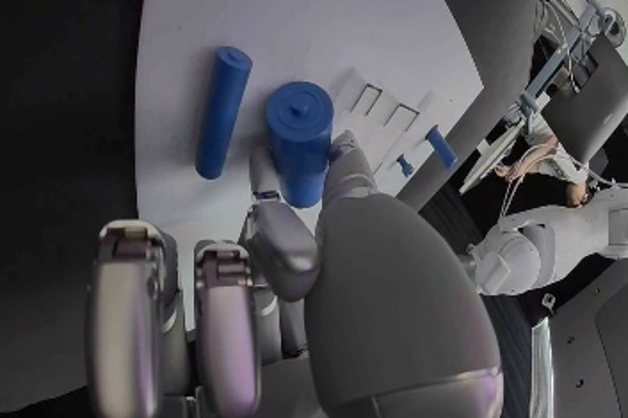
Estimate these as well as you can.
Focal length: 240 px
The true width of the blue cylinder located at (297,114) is 3cm.
